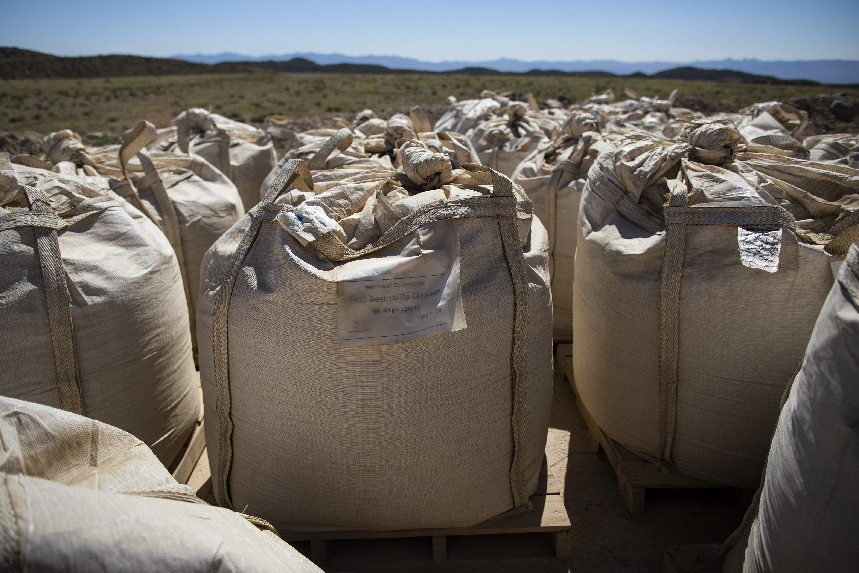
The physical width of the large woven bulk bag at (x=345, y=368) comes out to 1.07 metres.
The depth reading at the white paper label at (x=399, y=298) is 1.66 metres.
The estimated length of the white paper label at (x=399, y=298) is 0.32 metres.
